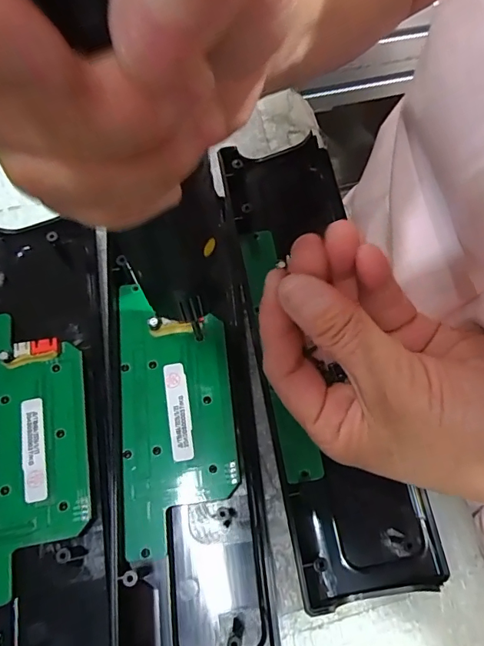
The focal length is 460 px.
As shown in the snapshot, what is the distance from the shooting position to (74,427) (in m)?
0.227

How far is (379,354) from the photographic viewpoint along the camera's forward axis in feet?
0.495

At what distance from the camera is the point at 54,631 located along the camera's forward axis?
197mm

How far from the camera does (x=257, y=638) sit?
0.192 m

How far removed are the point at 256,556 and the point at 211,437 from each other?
0.194 feet

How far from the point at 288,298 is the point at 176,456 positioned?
0.357ft

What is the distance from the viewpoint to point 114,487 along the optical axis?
216mm

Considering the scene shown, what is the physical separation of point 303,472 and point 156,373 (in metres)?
0.089

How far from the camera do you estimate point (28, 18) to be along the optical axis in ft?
0.247

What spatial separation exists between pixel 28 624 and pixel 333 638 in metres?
0.136

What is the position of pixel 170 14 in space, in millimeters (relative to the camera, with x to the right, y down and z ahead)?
(-11, -48, 77)

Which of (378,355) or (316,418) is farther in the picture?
(316,418)

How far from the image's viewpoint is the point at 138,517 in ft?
0.681

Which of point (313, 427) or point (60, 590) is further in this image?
point (60, 590)

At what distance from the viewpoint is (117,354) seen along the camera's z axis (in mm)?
240

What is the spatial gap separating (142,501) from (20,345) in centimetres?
10.0

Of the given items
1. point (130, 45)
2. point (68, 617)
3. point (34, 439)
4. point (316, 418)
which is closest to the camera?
point (130, 45)

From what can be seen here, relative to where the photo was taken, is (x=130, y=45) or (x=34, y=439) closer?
(x=130, y=45)

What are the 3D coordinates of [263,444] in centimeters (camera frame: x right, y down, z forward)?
(1.1, 6.3, 23.2)

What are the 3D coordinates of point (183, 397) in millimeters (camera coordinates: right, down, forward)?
(-29, 38, 232)

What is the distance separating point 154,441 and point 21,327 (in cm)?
9.8

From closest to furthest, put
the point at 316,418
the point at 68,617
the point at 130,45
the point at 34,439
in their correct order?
the point at 130,45
the point at 316,418
the point at 68,617
the point at 34,439

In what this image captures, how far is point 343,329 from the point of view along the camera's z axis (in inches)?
6.05
